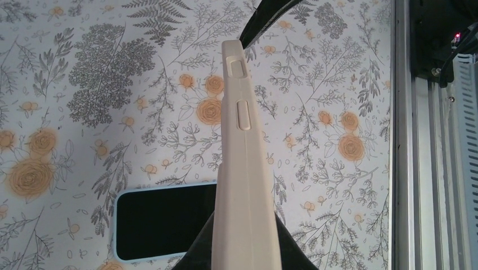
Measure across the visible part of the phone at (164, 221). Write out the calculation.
Real span ≈ 7.5 cm
Opposite edges: (161, 186), (168, 256)
Span in the image = √((168 - 161)² + (256 - 186)²) = 70 px
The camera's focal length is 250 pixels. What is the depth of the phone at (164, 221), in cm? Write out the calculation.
Depth = focal length · real span / span in the image = 250 · 7.5 / 70 = 26.8 cm
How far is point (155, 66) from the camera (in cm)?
33.6
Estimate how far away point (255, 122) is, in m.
0.085
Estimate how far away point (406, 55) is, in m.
0.409
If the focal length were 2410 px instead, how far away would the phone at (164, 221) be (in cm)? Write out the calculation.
Depth = focal length · real span / span in the image = 2410 · 7.5 / 70 = 258.2 cm
